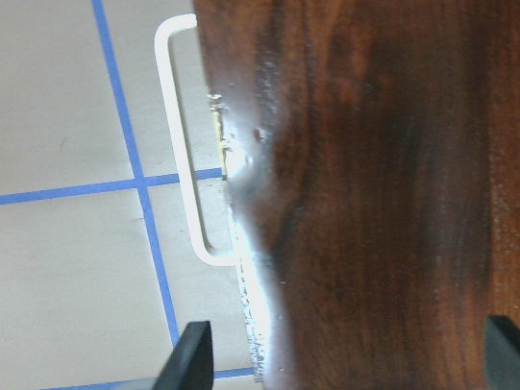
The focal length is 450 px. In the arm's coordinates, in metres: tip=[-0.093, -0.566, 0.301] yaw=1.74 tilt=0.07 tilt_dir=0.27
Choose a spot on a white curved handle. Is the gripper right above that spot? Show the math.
White curved handle: pixel (216, 257)
Going straight down, the gripper lands at: (331, 239)
Offset right in the image ~ -0.079 m
Offset up in the image ~ -0.032 m
Image right, in the arm's axes = (cos(yaw), sin(yaw)) = (cos(1.74), sin(1.74)) = (-0.168, 0.986)
Image up, in the arm's axes = (-sin(yaw), cos(yaw)) = (-0.986, -0.168)
Move = offset right * image right + offset up * image up = -0.079 * (-0.168, 0.986) + (-0.032) * (-0.986, -0.168) = (0.045, -0.073) m
Target = tip + move = (-0.093, -0.566) + (0.045, -0.073) = (-0.048, -0.639) m
Distance to move = sqrt(0.045**2 + (-0.073)**2) = 0.086 m
Lined up (within 0.02 m)? 0.086 >= 0.02, so no
